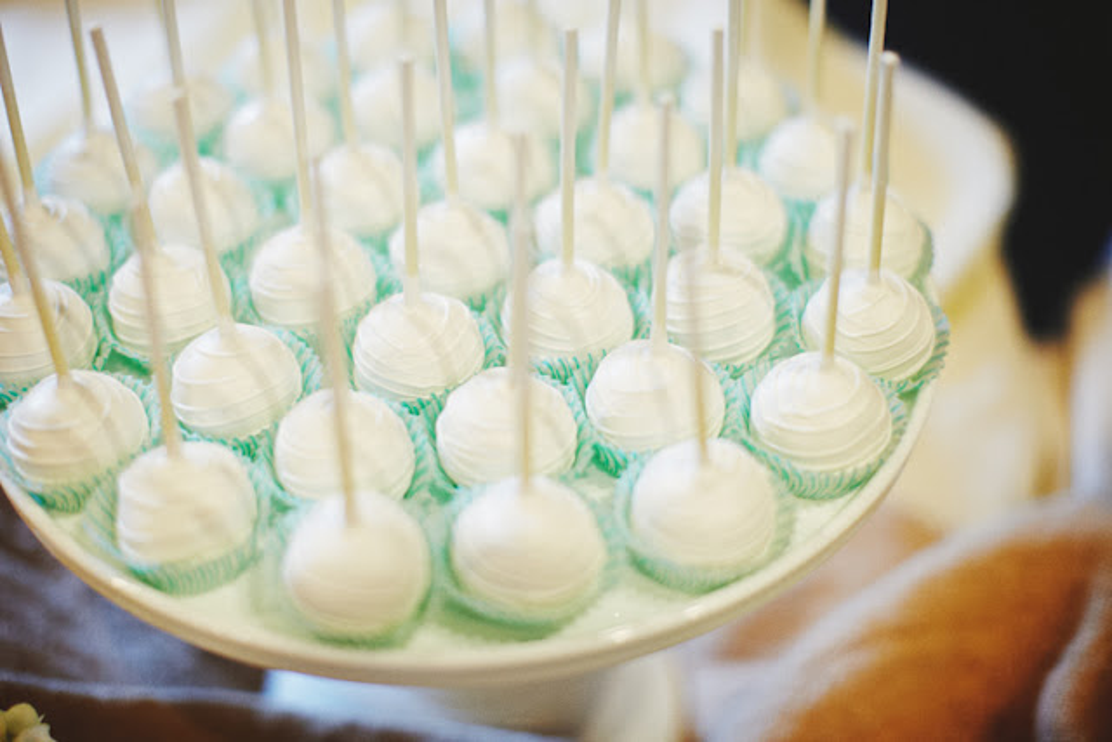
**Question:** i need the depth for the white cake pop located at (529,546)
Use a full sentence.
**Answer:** From the lens, the white cake pop located at (529,546) is about 46.0 centimeters away.

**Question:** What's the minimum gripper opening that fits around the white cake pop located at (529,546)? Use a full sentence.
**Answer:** The real width of the white cake pop located at (529,546) is roughly 4.1 centimeters.

